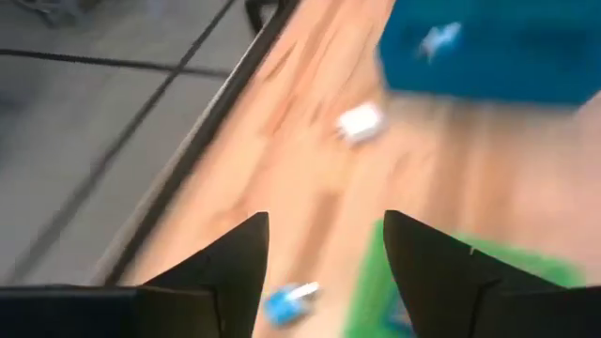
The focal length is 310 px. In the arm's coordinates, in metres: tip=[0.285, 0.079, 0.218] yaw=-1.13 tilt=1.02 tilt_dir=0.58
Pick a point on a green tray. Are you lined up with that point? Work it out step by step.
Green tray: at (366, 319)
Going straight down, the gripper lands at: (368, 336)
Error right in the image: about 0.000 m
Error up in the image: about 0.014 m
Image right, in the arm's axes = (cos(yaw), sin(yaw)) = (cos(-1.13), sin(-1.13)) = (0.427, -0.904)
Image up, in the arm's axes = (-sin(yaw), cos(yaw)) = (0.904, 0.427)
Move = error right * image right + error up * image up = 0.000 * (0.427, -0.904) + 0.014 * (0.904, 0.427) = (0.013, 0.006) m
New position = tip + move = (0.285, 0.079) + (0.013, 0.006) = (0.298, 0.085) m
Length of the move = sqrt(0.013^2 + 0.006^2) = 0.014 m
Lined up (within 0.02 m)? 0.014 < 0.02, so yes
